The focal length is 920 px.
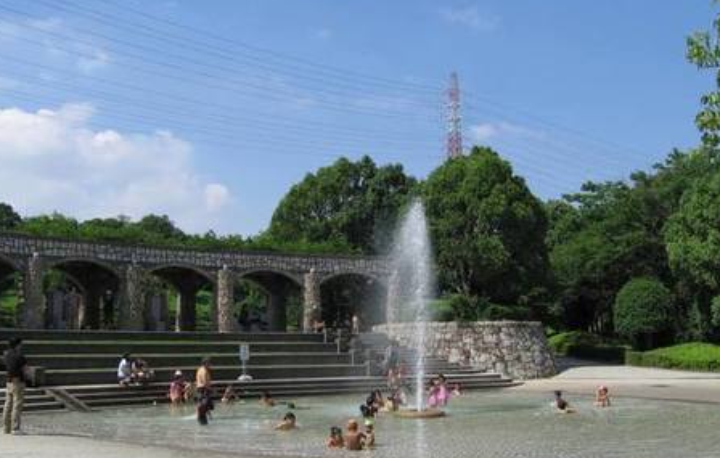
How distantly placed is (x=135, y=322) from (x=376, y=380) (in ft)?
40.8

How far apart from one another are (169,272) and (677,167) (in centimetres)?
3154

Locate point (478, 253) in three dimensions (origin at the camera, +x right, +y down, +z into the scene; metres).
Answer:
(5.39, 1.10, 42.15)

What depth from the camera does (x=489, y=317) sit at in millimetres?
39791

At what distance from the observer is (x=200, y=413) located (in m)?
18.3

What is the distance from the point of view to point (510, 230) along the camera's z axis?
4293 centimetres

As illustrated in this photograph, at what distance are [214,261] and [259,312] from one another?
25.0m

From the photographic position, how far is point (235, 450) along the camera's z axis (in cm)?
1391

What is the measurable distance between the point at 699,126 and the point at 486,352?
27.4 metres

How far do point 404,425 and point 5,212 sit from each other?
65.2 meters

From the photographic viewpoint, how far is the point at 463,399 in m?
27.5

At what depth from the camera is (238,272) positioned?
137 ft

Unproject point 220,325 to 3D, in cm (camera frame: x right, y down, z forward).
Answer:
(-614, 426, 4089)

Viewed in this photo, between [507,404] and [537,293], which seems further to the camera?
[537,293]

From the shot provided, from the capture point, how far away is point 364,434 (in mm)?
14799

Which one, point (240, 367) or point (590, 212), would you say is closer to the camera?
point (240, 367)

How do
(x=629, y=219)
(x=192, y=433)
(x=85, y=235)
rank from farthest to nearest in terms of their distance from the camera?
(x=629, y=219) → (x=85, y=235) → (x=192, y=433)

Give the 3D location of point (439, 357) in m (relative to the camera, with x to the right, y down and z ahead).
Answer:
(3.13, 5.05, 36.42)

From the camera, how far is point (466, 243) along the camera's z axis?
42793 millimetres

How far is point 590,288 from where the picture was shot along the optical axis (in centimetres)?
5310

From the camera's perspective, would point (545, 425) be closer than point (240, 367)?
Yes

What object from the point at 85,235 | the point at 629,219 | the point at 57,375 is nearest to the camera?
the point at 57,375

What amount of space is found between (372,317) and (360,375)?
16.3 meters
